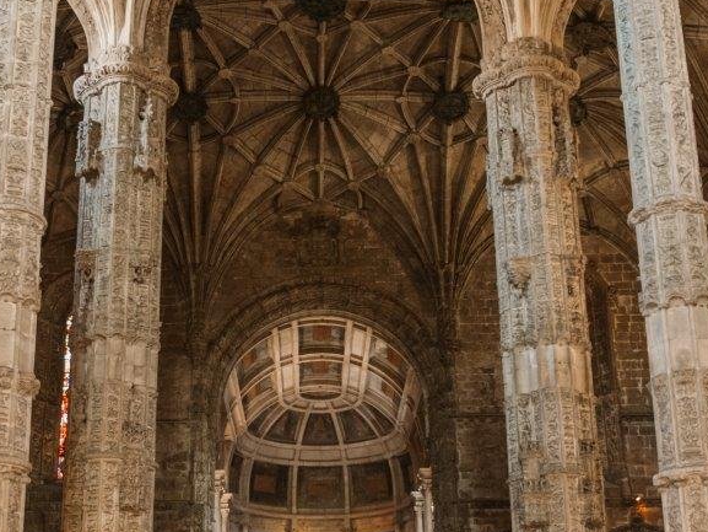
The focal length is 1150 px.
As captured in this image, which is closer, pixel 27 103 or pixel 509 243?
pixel 27 103

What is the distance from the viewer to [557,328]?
18.9 meters

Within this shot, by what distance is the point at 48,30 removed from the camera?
1330 cm

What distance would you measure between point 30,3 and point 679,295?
7.93m

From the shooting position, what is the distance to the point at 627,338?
34324 millimetres

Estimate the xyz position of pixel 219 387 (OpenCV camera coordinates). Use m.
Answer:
(-4.14, 3.73, 35.04)

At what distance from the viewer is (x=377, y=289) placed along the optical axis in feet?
119

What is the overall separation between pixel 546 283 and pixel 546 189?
1.70 meters

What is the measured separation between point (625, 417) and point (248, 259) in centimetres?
1246

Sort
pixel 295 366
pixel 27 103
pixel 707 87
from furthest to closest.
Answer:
1. pixel 295 366
2. pixel 707 87
3. pixel 27 103

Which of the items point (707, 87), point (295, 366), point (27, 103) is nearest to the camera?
point (27, 103)

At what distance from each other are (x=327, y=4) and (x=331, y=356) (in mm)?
17526

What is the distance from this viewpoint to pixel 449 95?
34006mm

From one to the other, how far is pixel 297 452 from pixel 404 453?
473 cm

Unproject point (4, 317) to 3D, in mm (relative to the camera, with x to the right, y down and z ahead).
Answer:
(-3675, 541, 11947)

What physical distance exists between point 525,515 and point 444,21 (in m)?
17.1

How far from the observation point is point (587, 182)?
35.5 m

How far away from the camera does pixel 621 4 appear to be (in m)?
14.1

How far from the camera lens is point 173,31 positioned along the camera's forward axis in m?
30.9

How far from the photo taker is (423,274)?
36.3 meters

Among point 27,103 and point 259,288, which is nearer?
point 27,103

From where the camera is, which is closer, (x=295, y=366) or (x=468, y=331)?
(x=468, y=331)

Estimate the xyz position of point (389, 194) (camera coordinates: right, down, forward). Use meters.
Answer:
(1.11, -2.22, 36.56)
